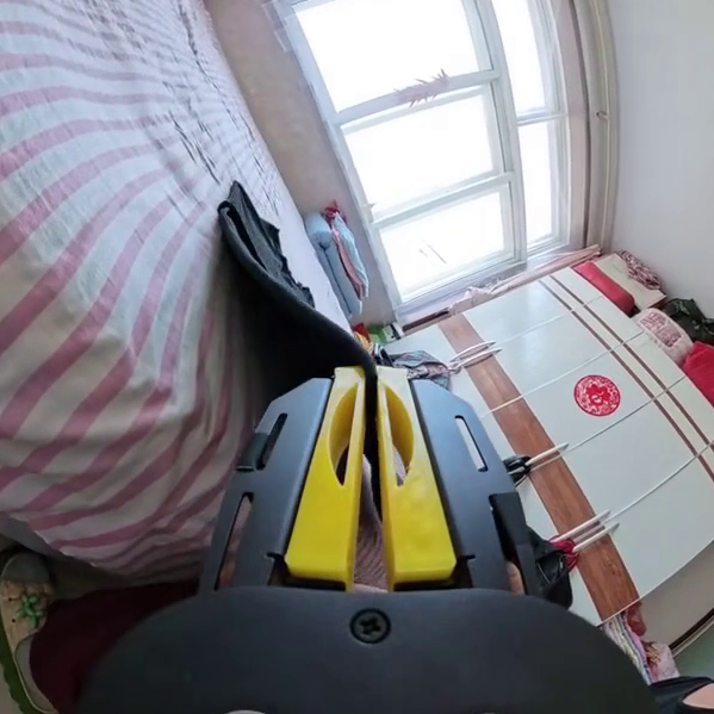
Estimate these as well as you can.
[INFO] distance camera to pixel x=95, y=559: 0.24 m
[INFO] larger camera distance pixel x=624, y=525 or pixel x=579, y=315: Pixel x=579, y=315
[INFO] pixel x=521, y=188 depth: 2.58 m
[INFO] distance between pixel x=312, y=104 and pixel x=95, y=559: 2.29 m
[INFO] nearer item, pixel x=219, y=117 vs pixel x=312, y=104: Pixel x=219, y=117
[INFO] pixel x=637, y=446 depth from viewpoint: 1.55 m
